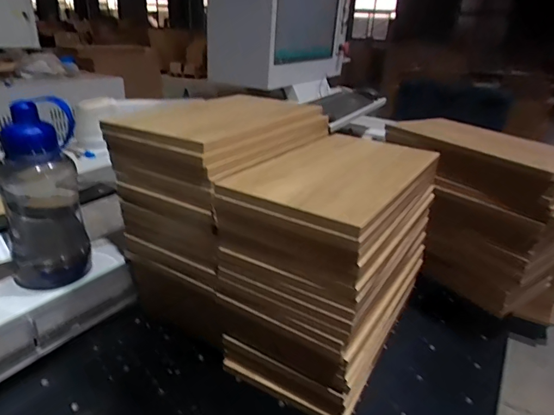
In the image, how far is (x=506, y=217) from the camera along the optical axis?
0.709 m

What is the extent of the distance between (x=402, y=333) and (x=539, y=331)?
68.30 inches

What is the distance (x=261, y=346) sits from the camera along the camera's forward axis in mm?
572

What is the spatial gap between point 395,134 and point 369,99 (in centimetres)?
49.7

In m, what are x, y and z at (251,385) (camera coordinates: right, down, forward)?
(-0.037, 0.263, 0.599)

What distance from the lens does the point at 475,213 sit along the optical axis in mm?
751

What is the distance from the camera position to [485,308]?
78.8 cm

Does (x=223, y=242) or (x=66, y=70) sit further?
(x=66, y=70)

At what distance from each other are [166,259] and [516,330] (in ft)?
6.677

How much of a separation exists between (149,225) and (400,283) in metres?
0.402

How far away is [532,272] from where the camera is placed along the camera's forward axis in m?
0.726

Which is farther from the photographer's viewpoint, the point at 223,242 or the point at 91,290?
the point at 91,290

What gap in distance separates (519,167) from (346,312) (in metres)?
0.414

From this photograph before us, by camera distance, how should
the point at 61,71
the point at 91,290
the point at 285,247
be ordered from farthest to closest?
the point at 61,71
the point at 91,290
the point at 285,247

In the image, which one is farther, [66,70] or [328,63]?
[66,70]

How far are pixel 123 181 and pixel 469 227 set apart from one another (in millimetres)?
618

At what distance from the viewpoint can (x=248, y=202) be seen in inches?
19.28

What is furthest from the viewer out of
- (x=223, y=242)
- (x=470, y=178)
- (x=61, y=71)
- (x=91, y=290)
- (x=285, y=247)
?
(x=61, y=71)

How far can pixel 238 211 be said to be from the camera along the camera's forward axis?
0.504 meters

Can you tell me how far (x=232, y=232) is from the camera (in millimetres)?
522

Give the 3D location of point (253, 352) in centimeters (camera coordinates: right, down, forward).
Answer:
(-3.4, 20.9, 58.2)

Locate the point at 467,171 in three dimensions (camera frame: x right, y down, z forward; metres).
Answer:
(0.360, -0.067, 0.766)

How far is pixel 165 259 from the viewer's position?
615mm
